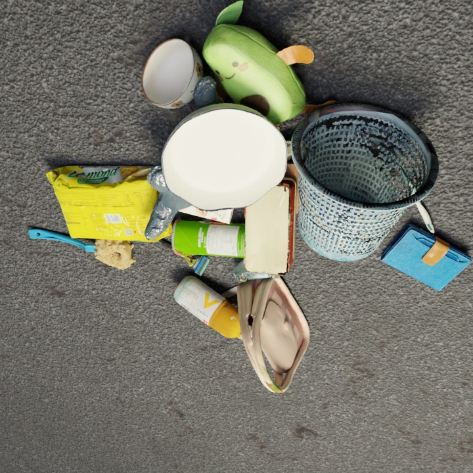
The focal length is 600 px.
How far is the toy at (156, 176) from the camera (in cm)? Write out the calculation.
Opposite edges: (204, 76), (155, 238)
Actual span across the line of sight ≈ 29.5 cm
Span in the image = sqrt((204 - 155)^2 + (238 - 76)^2) = 169 px
Distance = focal length * actual span / span in the image = 600 * 29.5 / 169 = 104.7 cm
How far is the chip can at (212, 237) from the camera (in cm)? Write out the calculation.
Opposite edges: (171, 235), (245, 240)
Actual span across the line of sight ≈ 14.6 cm
Span in the image = sqrt((245 - 171)^2 + (240 - 235)^2) = 74 px
Distance = focal length * actual span / span in the image = 600 * 14.6 / 74 = 118.4 cm
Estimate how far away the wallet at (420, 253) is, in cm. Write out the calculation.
Opposite edges: (394, 240), (458, 274)
Actual span across the line of sight ≈ 13.5 cm
Span in the image = sqrt((458 - 394)^2 + (274 - 240)^2) = 72 px
Distance = focal length * actual span / span in the image = 600 * 13.5 / 72 = 112.5 cm
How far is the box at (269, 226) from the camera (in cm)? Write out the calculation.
Opposite edges: (283, 179), (277, 275)
Actual span across the line of sight ≈ 17.2 cm
Span in the image = sqrt((283 - 277)^2 + (275 - 179)^2) = 96 px
Distance = focal length * actual span / span in the image = 600 * 17.2 / 96 = 107.5 cm
